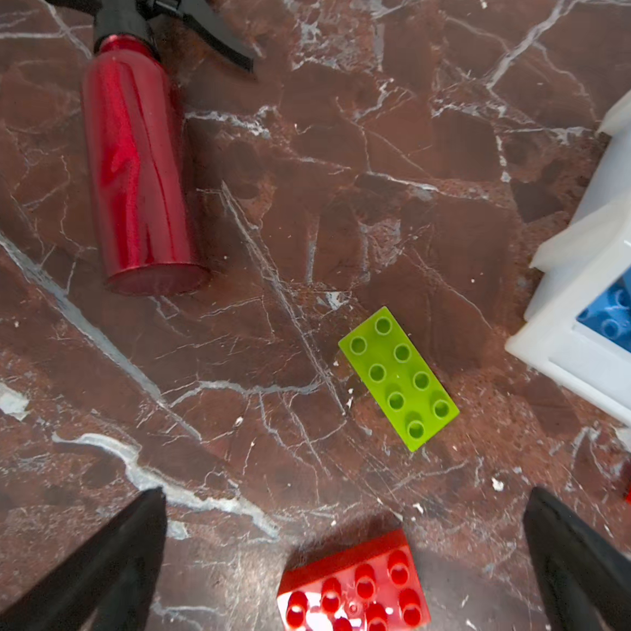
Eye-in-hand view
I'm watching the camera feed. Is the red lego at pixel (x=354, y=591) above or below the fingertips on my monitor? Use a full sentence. In the picture, the red lego at pixel (x=354, y=591) is below the fingertips.
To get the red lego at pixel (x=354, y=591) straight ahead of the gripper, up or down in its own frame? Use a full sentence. In the gripper frame, pointing straight at the red lego at pixel (x=354, y=591) requires the gripper to move down.
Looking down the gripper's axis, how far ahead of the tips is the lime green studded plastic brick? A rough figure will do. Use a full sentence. Ignoring sideways offset, the lime green studded plastic brick is ahead of the fingertips along the gripper's axis by 8 cm.
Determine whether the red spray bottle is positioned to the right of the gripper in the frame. no
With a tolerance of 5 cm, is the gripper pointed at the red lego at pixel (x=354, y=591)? no
